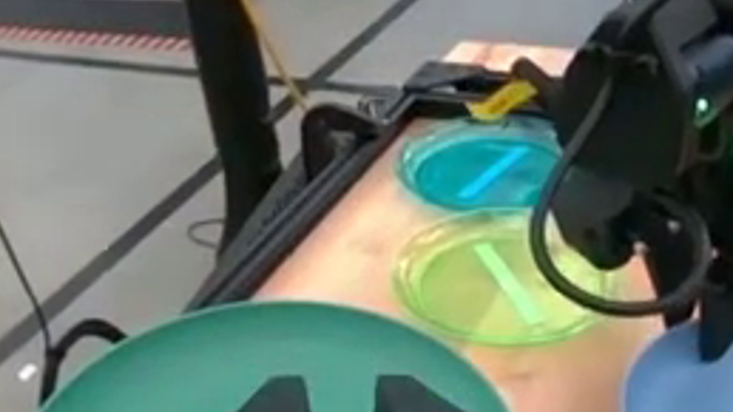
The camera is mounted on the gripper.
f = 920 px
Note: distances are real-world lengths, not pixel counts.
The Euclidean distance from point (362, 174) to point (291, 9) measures 3.5 meters.
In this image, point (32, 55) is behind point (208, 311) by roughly 3.4 meters.
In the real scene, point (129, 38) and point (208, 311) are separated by 3.7 meters, point to point.
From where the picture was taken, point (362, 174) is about 0.8 meters away.
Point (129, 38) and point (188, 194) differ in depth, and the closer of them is point (188, 194).
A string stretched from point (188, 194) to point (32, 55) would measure 1.6 meters.
